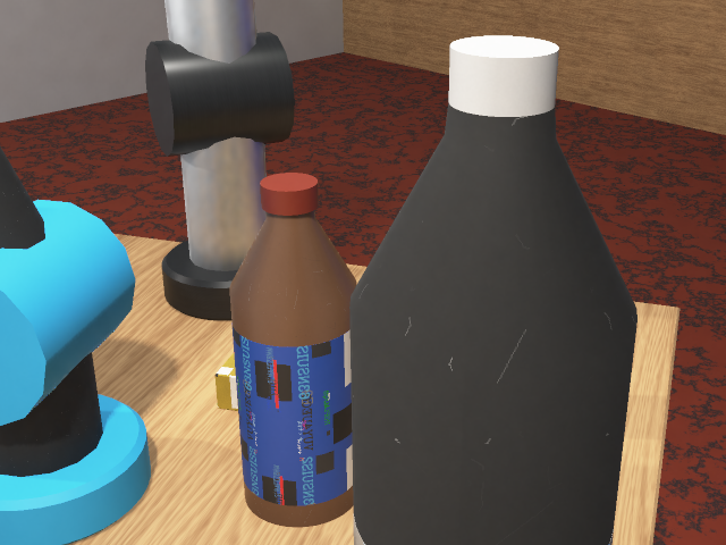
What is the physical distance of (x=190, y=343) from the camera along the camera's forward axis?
77.4 cm

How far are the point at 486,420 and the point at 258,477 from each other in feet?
1.042

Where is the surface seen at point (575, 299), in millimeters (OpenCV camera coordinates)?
(59, 7, 272)

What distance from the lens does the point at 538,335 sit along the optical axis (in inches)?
10.51

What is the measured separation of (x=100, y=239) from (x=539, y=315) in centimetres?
36.1

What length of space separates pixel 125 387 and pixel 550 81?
0.515 m

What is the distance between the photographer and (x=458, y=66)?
26.9 centimetres

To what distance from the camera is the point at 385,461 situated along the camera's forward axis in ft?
0.972

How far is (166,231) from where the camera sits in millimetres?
2857

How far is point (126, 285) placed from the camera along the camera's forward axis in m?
0.580

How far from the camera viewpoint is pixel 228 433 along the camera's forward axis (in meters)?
0.660

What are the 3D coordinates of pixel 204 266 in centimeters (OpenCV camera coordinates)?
(-12.8, -0.5, 81.5)

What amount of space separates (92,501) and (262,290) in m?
0.157

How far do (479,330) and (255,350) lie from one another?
0.911ft

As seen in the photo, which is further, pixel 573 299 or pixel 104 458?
pixel 104 458

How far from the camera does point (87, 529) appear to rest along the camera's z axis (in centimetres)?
56.0

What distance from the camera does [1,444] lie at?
1.818ft

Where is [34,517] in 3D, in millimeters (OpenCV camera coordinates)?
(-176, 131, 544)

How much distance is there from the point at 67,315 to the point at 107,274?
0.149ft

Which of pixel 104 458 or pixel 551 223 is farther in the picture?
pixel 104 458

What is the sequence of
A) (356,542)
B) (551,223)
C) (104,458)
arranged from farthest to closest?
1. (104,458)
2. (356,542)
3. (551,223)

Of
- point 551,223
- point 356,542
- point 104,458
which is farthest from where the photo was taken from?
point 104,458

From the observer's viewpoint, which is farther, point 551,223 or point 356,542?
point 356,542
